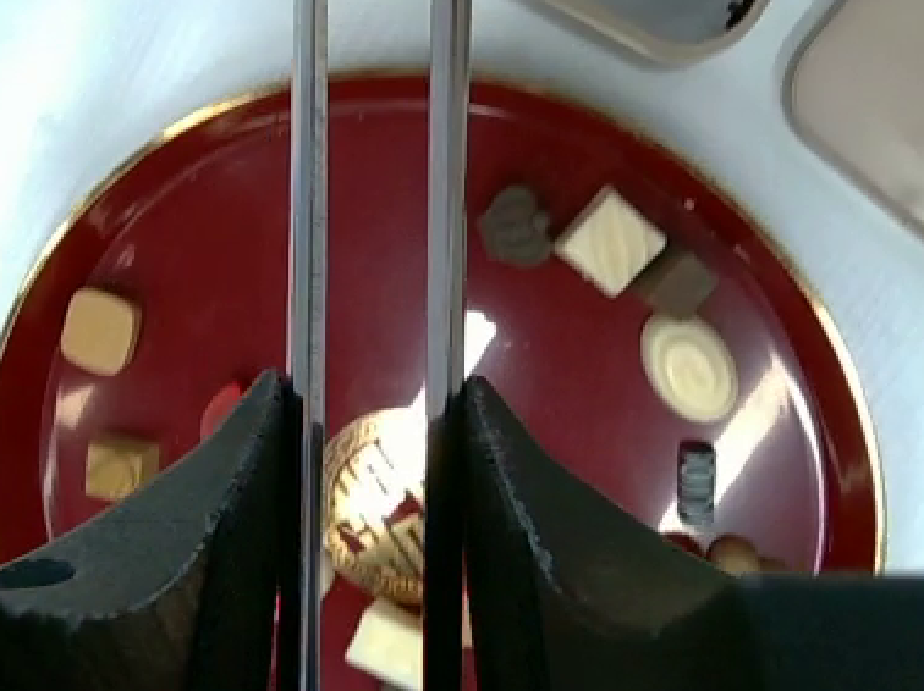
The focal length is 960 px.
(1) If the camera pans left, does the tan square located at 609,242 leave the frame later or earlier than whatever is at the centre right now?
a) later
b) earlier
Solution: b
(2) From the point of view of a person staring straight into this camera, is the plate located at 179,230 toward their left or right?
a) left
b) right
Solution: b
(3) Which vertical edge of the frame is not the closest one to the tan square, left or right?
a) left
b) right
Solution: a
